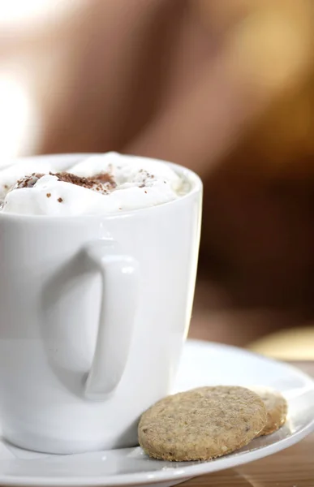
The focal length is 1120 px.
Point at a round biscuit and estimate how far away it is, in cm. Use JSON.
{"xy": [201, 423], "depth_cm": 47.9}
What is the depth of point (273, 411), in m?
0.51
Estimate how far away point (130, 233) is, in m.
0.47
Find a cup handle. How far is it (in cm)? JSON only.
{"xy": [113, 316], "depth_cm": 45.6}
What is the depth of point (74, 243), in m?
0.47
